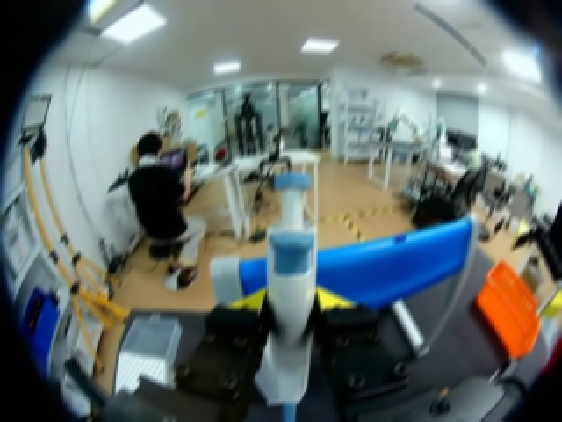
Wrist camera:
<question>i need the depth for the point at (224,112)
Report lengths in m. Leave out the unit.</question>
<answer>4.6</answer>
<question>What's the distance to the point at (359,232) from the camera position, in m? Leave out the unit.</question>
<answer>1.9</answer>
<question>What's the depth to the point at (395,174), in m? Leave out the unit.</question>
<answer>3.5</answer>
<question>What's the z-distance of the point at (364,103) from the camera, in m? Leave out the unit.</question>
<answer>3.6</answer>
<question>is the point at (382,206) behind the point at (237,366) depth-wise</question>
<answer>Yes.</answer>
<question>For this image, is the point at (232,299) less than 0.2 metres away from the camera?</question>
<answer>Yes.</answer>
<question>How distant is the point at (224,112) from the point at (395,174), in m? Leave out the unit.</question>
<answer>4.8</answer>
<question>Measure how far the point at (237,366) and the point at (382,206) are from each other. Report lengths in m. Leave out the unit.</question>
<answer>2.6</answer>
